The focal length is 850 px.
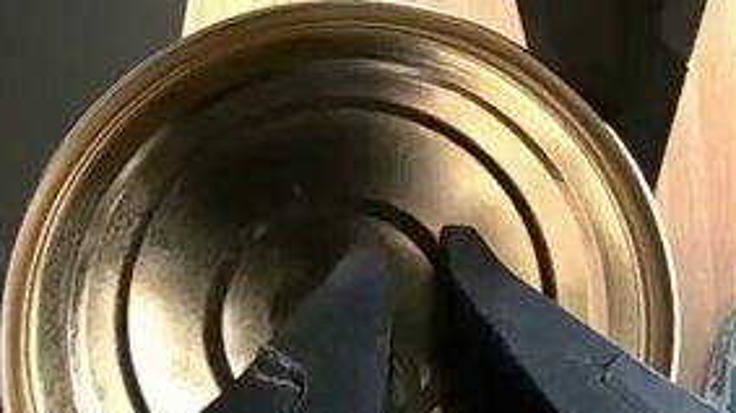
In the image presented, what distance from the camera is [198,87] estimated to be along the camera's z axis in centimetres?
11.4

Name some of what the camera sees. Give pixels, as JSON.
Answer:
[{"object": "gold-topped tin", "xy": [334, 245]}]

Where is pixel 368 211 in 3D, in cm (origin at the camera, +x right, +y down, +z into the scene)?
(0.0, 0.1, 11.2)

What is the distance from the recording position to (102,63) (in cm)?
20.8

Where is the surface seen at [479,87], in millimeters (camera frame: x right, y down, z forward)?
(15, -16, 113)

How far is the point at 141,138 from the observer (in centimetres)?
11.3

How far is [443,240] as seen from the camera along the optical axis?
0.108 metres

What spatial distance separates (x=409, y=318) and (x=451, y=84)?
0.032 meters

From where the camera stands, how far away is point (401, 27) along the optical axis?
0.377 feet

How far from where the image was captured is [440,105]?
11.3 cm

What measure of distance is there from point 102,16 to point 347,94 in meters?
0.122

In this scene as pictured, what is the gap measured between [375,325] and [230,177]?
0.131 feet

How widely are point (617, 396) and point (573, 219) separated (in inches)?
1.75

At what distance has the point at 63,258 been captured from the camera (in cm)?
11.0

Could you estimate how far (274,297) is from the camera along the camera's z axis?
0.111m
